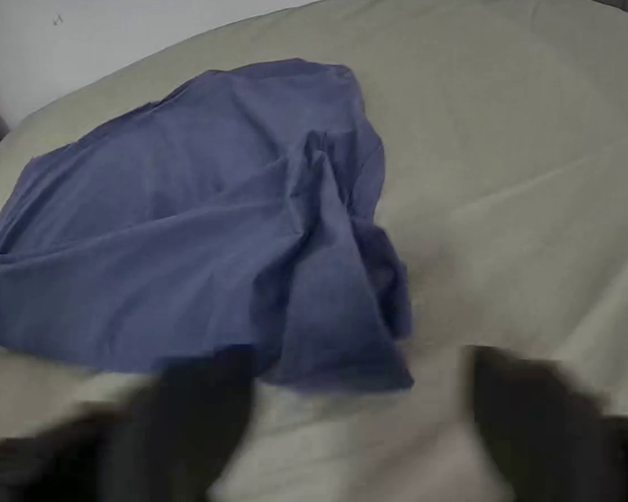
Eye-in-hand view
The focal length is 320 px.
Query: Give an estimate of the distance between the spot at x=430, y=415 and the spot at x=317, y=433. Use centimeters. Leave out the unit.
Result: 5.6
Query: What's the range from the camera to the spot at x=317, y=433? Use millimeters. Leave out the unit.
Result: 148
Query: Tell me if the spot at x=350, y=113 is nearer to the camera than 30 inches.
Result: Yes
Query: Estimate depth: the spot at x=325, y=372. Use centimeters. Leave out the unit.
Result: 17.2
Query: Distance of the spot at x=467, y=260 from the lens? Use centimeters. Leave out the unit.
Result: 17.4
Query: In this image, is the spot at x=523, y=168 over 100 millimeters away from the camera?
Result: Yes
